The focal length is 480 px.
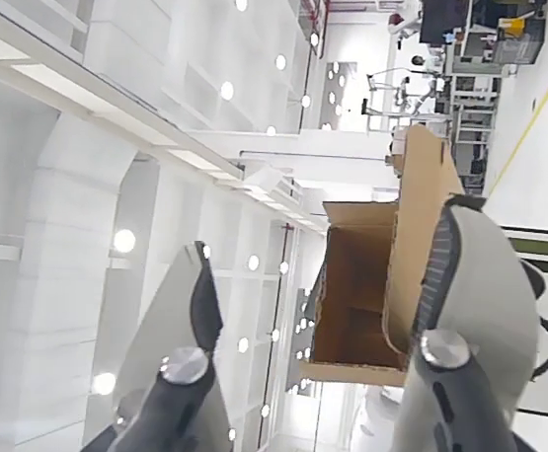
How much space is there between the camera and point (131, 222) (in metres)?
5.16

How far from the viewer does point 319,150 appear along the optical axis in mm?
5463

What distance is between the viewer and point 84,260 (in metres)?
4.57

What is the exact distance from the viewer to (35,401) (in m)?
4.10

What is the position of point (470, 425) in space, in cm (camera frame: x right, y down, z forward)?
(3.0, 3.1, 7.0)

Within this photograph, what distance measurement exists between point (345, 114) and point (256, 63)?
1.43 metres

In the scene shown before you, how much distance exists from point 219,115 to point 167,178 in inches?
46.47

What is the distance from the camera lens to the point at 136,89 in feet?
16.23

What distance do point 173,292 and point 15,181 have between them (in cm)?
479.7

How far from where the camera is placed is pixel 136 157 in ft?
17.44

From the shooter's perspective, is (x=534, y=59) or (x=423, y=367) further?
(x=534, y=59)

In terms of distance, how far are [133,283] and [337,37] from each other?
4448mm

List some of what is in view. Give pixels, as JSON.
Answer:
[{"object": "carton", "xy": [354, 297]}]

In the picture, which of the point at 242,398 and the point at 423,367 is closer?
the point at 423,367

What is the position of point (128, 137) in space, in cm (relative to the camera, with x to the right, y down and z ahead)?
(-147.6, -90.1, 494.9)

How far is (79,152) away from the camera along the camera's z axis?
15.150 ft

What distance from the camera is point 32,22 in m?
4.16
